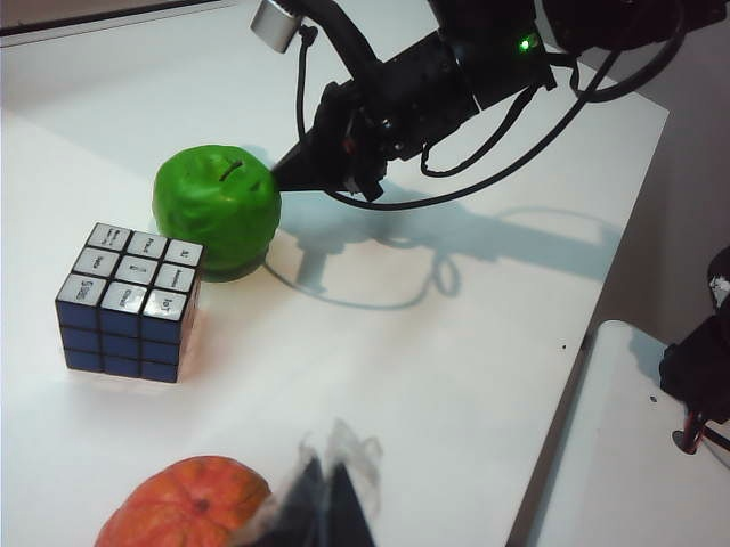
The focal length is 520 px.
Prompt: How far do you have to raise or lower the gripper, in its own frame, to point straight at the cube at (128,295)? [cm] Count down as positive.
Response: 5.2

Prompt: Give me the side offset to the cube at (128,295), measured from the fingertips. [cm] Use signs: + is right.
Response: -11.2

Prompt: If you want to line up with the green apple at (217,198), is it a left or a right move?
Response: left

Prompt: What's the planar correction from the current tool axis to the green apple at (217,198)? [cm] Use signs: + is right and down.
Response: [-8.5, 2.9]

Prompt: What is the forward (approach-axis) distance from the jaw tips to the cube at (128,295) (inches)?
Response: 5.9

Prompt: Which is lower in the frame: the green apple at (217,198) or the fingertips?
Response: the fingertips

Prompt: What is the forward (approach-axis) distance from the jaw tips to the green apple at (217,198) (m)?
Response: 0.221

